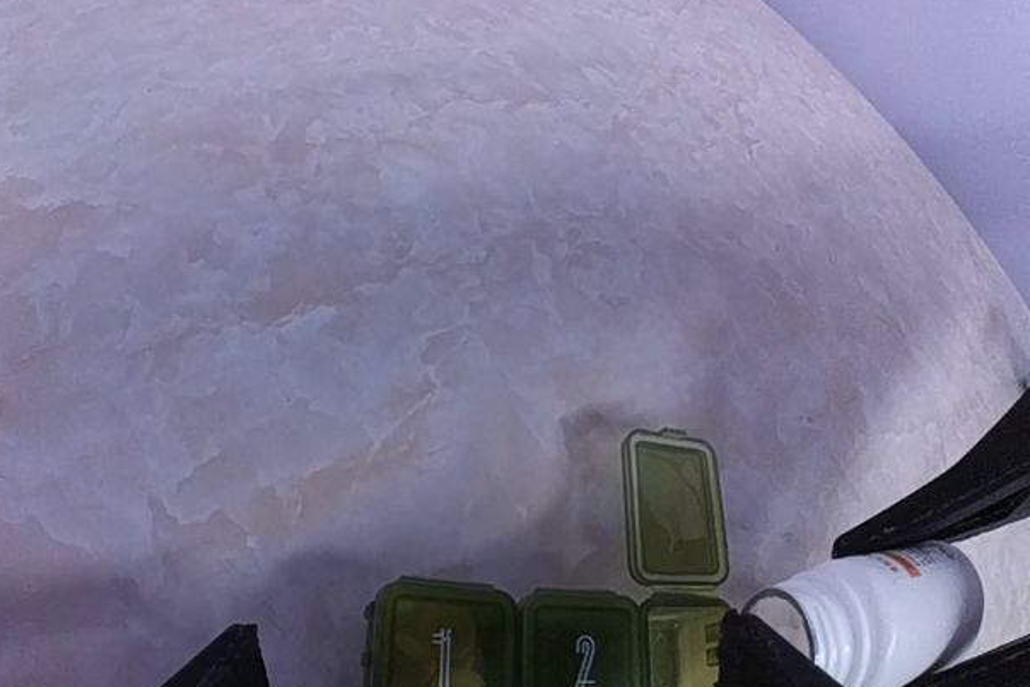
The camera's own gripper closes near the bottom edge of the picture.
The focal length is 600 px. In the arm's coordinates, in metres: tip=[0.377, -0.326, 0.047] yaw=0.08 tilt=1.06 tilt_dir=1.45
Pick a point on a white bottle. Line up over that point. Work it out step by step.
White bottle: at (880, 621)
Spot straight below the gripper: (466, 662)
Error right in the image ≈ 0.068 m
Error up in the image ≈ -0.003 m
Image right, in the arm's axes = (cos(yaw), sin(yaw)) = (cos(0.08), sin(0.08)) = (0.997, 0.080)
Image up, in the arm's axes = (-sin(yaw), cos(yaw)) = (-0.080, 0.997)
Move = error right · image right + error up · image up = 0.068 · (0.997, 0.080) + (-0.003) · (-0.080, 0.997) = (0.068, 0.002) m
New position = tip + move = (0.377, -0.326) + (0.068, 0.002) = (0.445, -0.324) m
Length of the move = √(0.068² + 0.002²) = 0.068 m
Lined up before the move (within 0.02 m)? 0.068 ≥ 0.02, so no
